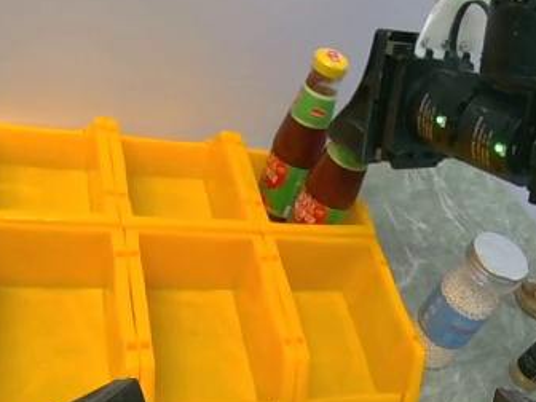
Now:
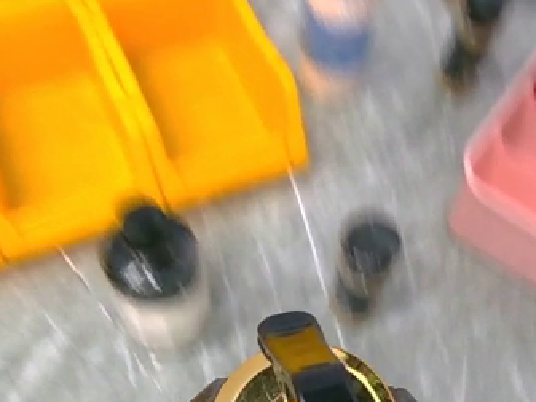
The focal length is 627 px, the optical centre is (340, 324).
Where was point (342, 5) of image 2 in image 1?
[474, 302]
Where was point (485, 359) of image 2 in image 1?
out of view
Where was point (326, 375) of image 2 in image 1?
moved
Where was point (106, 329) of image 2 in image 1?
out of view
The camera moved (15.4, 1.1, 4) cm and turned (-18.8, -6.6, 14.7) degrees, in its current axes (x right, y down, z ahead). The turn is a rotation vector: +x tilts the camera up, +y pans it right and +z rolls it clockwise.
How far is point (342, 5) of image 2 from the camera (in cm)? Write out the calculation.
Same point in image 1: (474, 302)
Lens distortion: small
Corrected for the turn = (474, 302) rotated by (18.8, 6.6, -14.7) degrees = (526, 35)
Shift in x = 526 - 342 = 184 px
Pixels from centre = 526 - 340 = 186 px
Depth = (focal length * move right - pixels from centre * move ahead) / shift = (627 * 15.4 - 186 * 4) / 184 = (9655.8 - 744) / 184 = 8911.8 / 184 = 48.4 cm
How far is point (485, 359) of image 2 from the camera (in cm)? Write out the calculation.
Same point in image 1: out of view, so can't triangulate
Depth ≈ 49.8 cm
